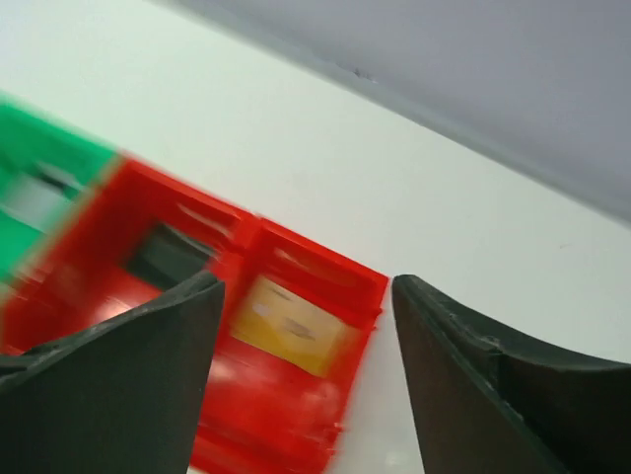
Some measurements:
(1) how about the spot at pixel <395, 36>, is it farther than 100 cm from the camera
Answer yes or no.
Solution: no
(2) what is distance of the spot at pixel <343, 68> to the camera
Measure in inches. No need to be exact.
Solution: 20 in
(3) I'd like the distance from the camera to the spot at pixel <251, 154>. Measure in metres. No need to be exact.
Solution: 0.43 m
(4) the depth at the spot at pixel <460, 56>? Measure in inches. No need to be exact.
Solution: 17 in
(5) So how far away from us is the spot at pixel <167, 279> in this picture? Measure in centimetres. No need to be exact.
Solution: 34 cm
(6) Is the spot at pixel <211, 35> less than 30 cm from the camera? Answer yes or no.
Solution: no
